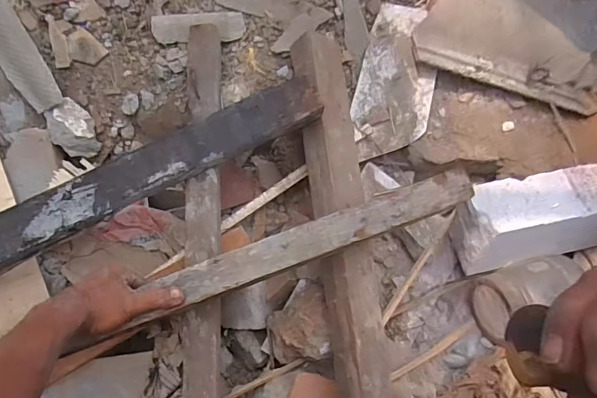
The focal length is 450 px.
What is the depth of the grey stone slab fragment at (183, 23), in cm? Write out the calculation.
Opposite edges: (150, 29), (246, 26)
Real span: about 13.3 cm
Span in the image = sqrt((246 - 150)^2 + (29 - 26)^2) = 96 px
Depth = focal length * real span / span in the image = 450 * 13.3 / 96 = 62.3 cm
